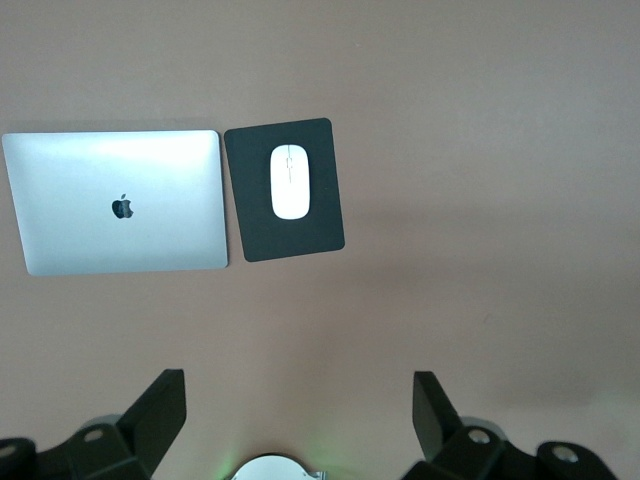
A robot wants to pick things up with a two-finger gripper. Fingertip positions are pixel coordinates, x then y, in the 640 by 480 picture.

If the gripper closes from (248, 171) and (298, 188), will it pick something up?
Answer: No

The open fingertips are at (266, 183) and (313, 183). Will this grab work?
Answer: Yes

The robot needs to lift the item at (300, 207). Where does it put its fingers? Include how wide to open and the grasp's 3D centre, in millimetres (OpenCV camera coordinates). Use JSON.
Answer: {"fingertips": [[264, 183], [314, 182]], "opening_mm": 77, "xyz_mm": [-51, -95, 600]}

